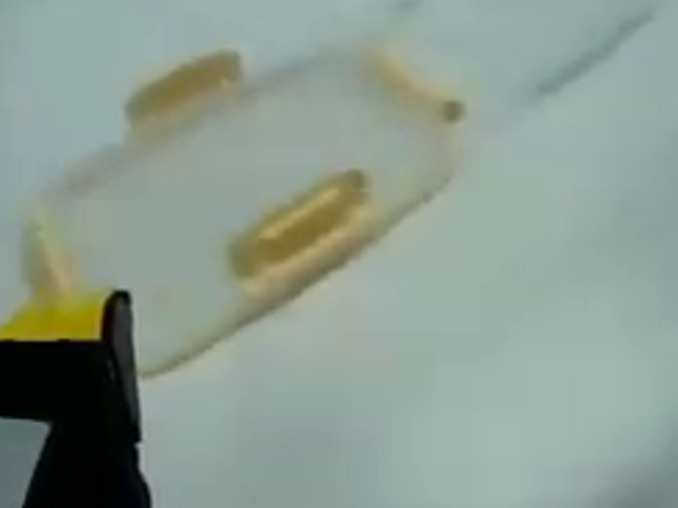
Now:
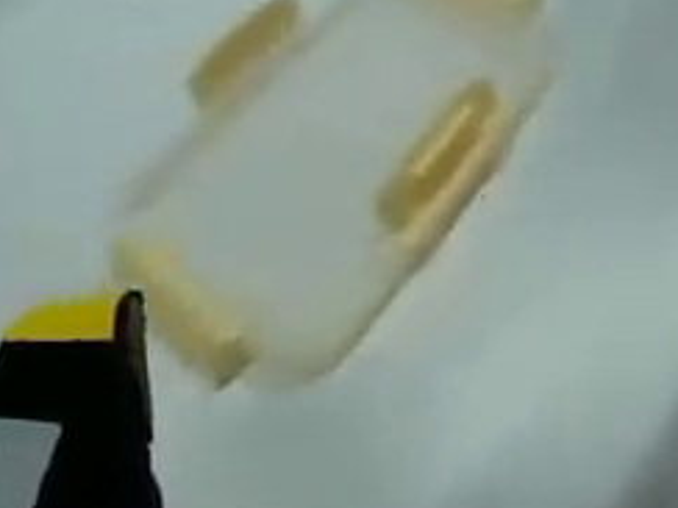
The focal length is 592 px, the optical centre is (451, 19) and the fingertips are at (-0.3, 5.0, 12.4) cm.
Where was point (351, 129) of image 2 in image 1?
[252, 182]
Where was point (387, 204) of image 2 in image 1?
[239, 255]
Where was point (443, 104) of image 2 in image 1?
[314, 183]
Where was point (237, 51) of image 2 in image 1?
[177, 88]
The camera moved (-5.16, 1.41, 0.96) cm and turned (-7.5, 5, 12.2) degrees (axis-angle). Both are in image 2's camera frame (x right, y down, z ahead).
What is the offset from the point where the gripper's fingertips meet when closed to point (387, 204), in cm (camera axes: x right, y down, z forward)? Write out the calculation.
In image 1: (239, 255)
Lens distortion: too large to triangulate
Depth ≈ 16.9 cm
Right of the camera ≈ -1.9 cm
Down from the camera ≈ 5.5 cm
Offset = (right, down, depth) − fingertips = (-1.9, 5.5, 16.9) − (-0.3, 5.0, 12.4) = (-1.6, 0.5, 4.5) cm
Is that point where the fingertips would close? no
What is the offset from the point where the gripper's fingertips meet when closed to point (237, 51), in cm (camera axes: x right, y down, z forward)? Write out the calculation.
In image 1: (177, 88)
Lens distortion: too large to triangulate
Depth ≈ 22.0 cm
Right of the camera ≈ -8.3 cm
Down from the camera ≈ 1.2 cm
Offset = (right, down, depth) − fingertips = (-8.3, 1.2, 22.0) − (-0.3, 5.0, 12.4) = (-8.0, -3.8, 9.6) cm
Is that point where the fingertips would close? no
